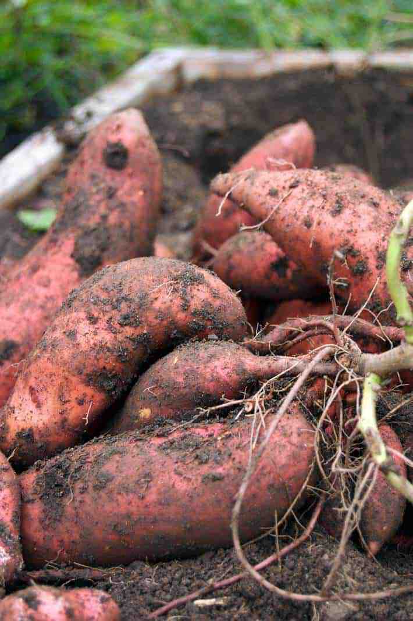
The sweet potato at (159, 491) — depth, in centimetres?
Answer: 64.7 centimetres
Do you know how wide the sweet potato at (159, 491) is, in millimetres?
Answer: 74 millimetres
